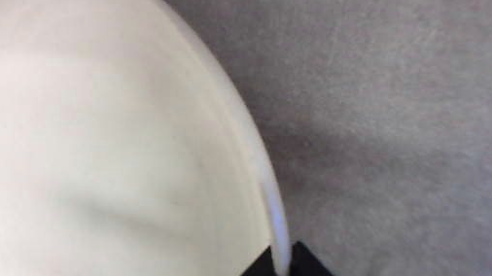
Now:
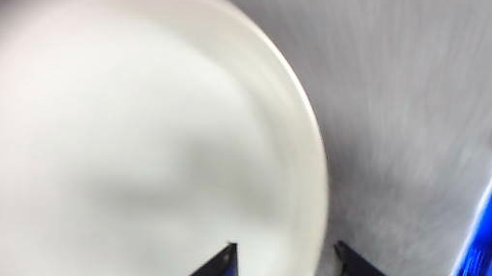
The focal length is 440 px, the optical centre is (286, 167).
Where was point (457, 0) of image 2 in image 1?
out of view
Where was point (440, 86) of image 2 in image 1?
out of view
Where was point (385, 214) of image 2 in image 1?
[485, 199]
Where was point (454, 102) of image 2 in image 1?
out of view
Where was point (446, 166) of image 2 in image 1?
out of view
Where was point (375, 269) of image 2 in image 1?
on the gripper
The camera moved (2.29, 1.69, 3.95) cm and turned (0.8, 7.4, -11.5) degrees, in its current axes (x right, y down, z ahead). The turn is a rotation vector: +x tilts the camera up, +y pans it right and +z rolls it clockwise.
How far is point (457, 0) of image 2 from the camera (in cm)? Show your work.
Match in image 1: out of view, so can't triangulate
Depth by eye: about 21.2 cm
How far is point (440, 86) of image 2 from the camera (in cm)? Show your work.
Match in image 1: out of view, so can't triangulate
Depth by eye: about 21.3 cm
